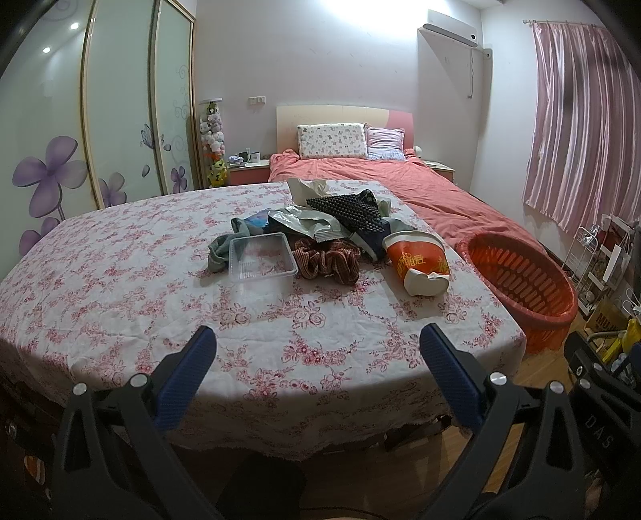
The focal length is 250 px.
From the viewpoint of this photo, the spot at <337, 87> is 2030 millimeters away.
The camera sees the spot at <496, 331> at a depth of 216 millimeters.
The depth of the spot at <333, 322> is 238 millimeters.
Measured point to point, the spot at <195, 152> and the spot at <456, 379> are 2647 millimeters apart.
A straight line from the spot at <333, 322> to the spot at <299, 226> would be 151 millimeters long.
The distance between the lens and the spot at <195, 152> is 2077 millimeters.
The camera's distance to the spot at <456, 379> comes out to 73 millimeters.
The camera's distance to the spot at <290, 367> comes out to 193 millimeters.
